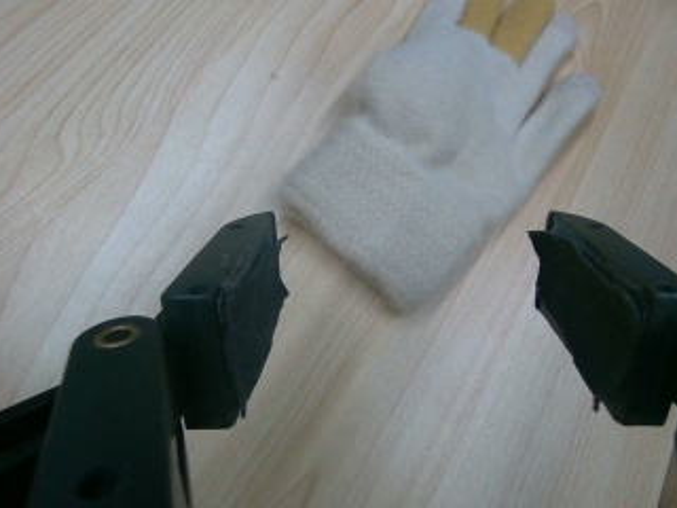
please estimate depth for the surface at (502, 202)
Roughly is fine. Answer: Close to 0.20 meters.
Give the 3D distance separating the surface at (214, 434) and the surface at (134, 250). Roughly is fine. Answer: Looks like 0.08 meters.
Depth to the surface at (214, 434), please. Roughly is fine. Answer: It's 0.16 meters away.
distance camera the surface at (223, 24)
Roughly is fine. Answer: Looks like 0.23 meters.
Would you say the surface at (614, 261) sits under 0.2 meters away from the camera? Answer yes or no. Answer: yes
How far does the surface at (134, 250) lie from the point of view of this shot? Roughly is fine. Answer: It's 0.18 meters away.
Depth of the surface at (445, 454) from the viewer? Roughly is fine. Answer: It's 0.17 meters away.
Does the surface at (193, 411) lie beyond 0.03 meters of the camera? Answer yes or no. Answer: yes
